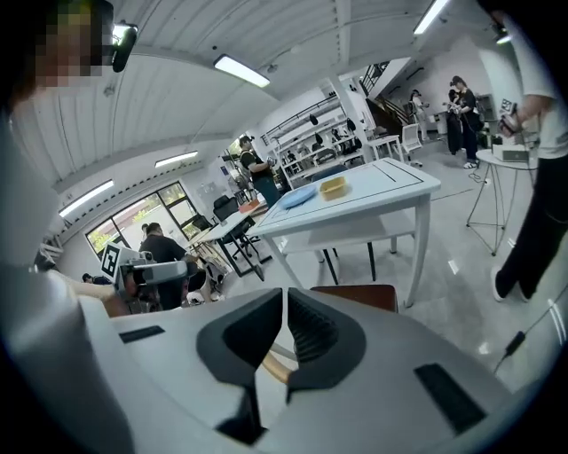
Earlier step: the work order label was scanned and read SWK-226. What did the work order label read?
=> The work order label read SWK-226.
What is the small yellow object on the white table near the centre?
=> It is a small yellow container, like a bowl or tray.
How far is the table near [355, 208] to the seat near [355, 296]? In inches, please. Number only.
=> 14.6
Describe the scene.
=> A wide fisheye view shows a bright indoor workspace with white tables, shelves and long ceiling lights. Several people in dark clothing are spread around the room. Dark gripper jaws are in the foreground.
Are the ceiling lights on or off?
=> The ceiling lights are on.
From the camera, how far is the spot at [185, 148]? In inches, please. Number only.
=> 105.1
